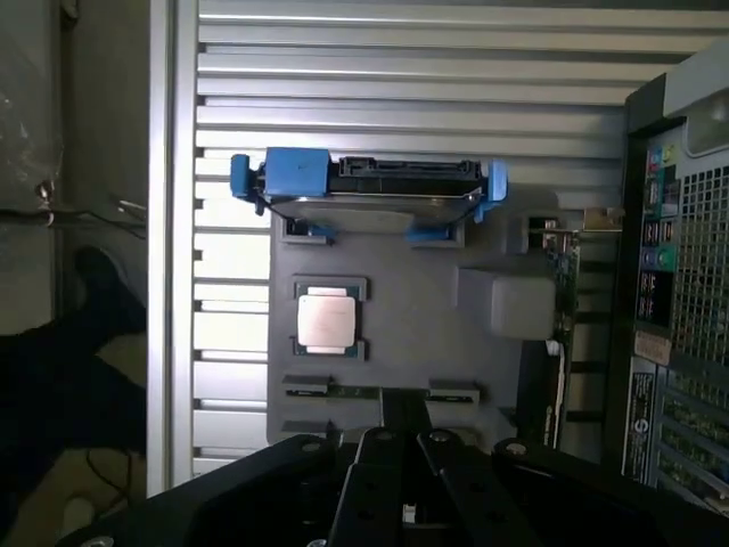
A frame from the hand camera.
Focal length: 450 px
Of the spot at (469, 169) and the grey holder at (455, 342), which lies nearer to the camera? The spot at (469, 169).
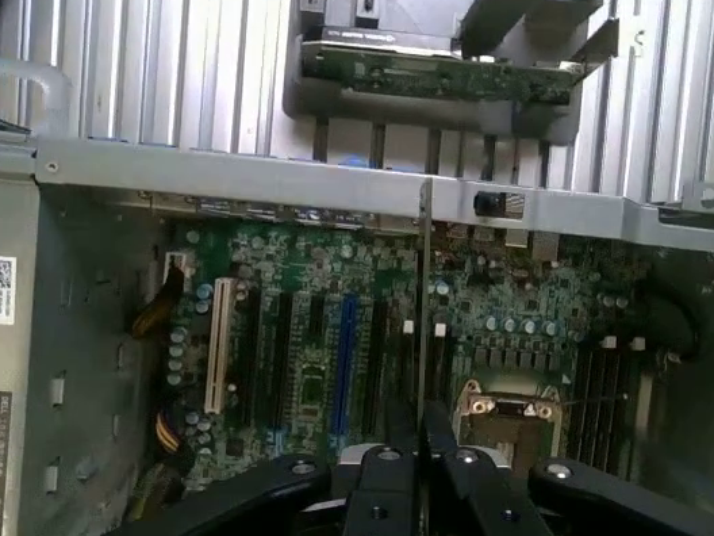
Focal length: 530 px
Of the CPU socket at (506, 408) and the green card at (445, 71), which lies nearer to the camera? The green card.
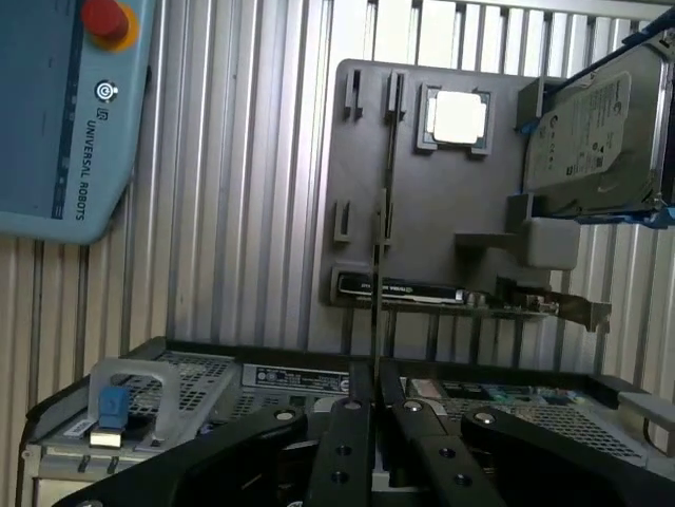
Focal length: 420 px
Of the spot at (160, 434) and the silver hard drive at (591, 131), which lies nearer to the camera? The spot at (160, 434).
